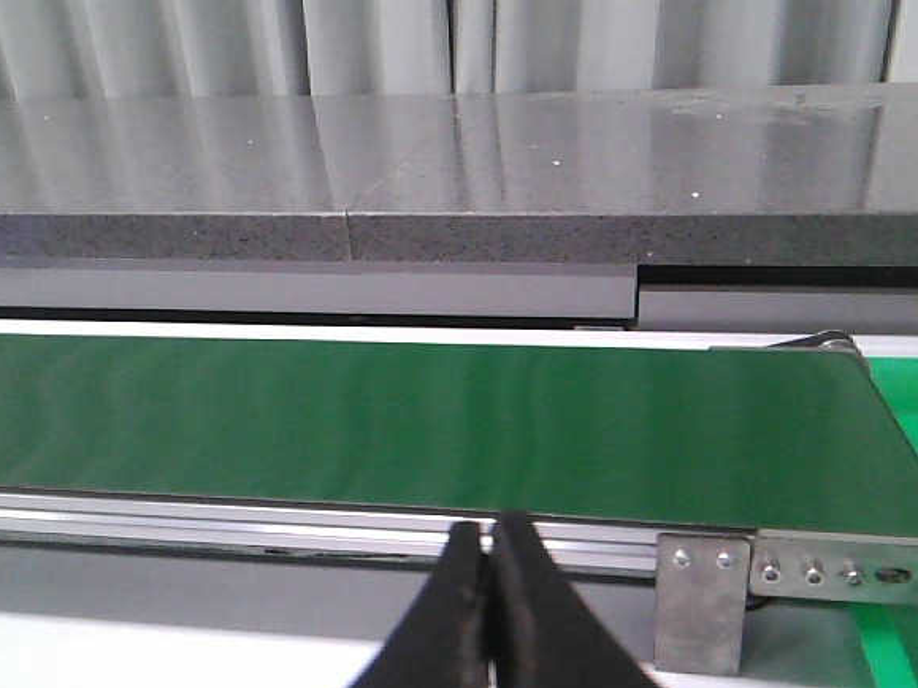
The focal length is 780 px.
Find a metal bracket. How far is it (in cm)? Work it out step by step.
Pixel: (701, 569)
Edge pixels: (657, 603), (744, 605)
Size in the image = √((744 - 657)² + (605 - 603)²) = 87 px
Actual size ≈ 3.2 cm
Distance = focal length · actual size / size in the image = 780 · 3.2 / 87 = 28.7 cm
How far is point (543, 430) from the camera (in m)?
0.36
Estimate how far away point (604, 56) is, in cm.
114.2
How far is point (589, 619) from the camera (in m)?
0.08
